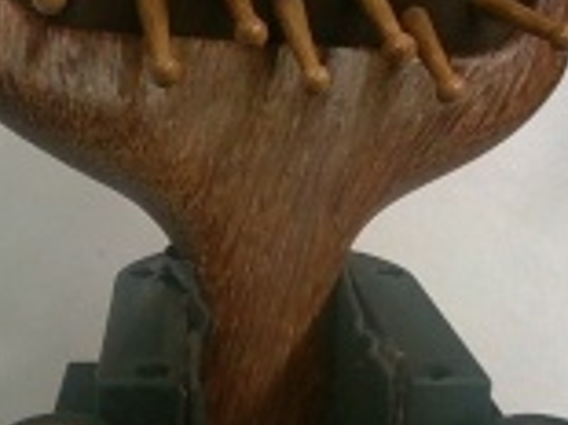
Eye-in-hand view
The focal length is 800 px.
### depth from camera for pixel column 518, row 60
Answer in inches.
3.8

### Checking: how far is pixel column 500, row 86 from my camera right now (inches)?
3.8

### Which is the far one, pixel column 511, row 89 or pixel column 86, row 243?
pixel column 86, row 243

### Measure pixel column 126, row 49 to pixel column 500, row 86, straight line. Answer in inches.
1.7

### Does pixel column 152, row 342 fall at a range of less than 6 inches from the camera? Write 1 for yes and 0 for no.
1

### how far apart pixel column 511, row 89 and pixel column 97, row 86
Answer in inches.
1.9

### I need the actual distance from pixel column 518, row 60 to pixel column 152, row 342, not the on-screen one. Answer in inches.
2.1

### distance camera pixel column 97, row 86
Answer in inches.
3.5

